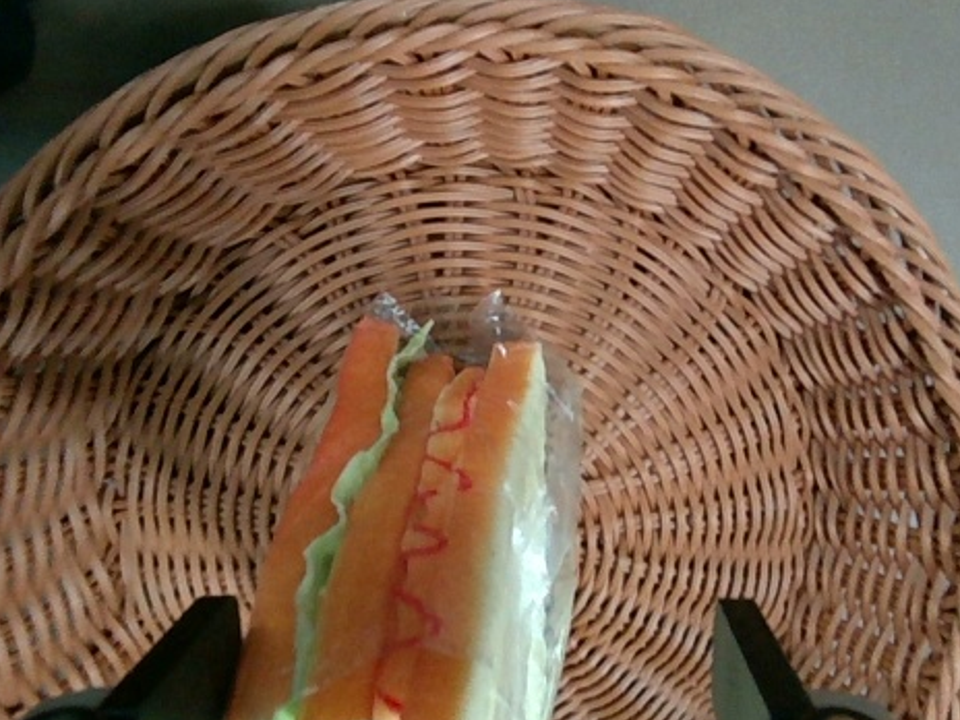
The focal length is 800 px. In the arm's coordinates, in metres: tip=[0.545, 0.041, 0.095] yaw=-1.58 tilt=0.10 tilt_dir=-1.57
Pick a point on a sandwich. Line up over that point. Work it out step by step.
Sandwich: at (416, 565)
Going straight down, the gripper lands at: (484, 615)
Gap right in the picture ≈ -0.013 m
Gap up in the picture ≈ 0.016 m
Picture right, in the arm's axes = (cos(yaw), sin(yaw)) = (cos(-1.58), sin(-1.58)) = (-0.009, -1.000)
Picture up, in the arm's axes = (-sin(yaw), cos(yaw)) = (1.000, -0.009)
Move = gap right × picture right + gap up × picture up = -0.013 × (-0.009, -1.000) + 0.016 × (1.000, -0.009) = (0.016, 0.013) m
Goal = tip + move = (0.545, 0.041) + (0.016, 0.013) = (0.561, 0.054) m
Distance to move = √(0.016² + 0.013²) = 0.021 m
Lined up before moving (within 0.02 m)? 0.021 ≥ 0.02, so no
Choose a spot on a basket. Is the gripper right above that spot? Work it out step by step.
Basket: at (745, 265)
Going straight down, the gripper lands at: (484, 615)
Gap right in the picture ≈ 0.079 m
Gap up in the picture ≈ 0.067 m
Picture right, in the arm's axes = (cos(yaw), sin(yaw)) = (cos(-1.58), sin(-1.58)) = (-0.009, -1.000)
Picture up, in the arm's axes = (-sin(yaw), cos(yaw)) = (1.000, -0.009)
Move = gap right × picture right + gap up × picture up = 0.079 × (-0.009, -1.000) + 0.067 × (1.000, -0.009) = (0.066, -0.080) m
Goal = tip + move = (0.545, 0.041) + (0.066, -0.080) = (0.611, -0.039) m
Distance to move = √(0.066² + (-0.080)²) = 0.104 m
Lined up (within 0.02 m)? 0.104 ≥ 0.02, so no
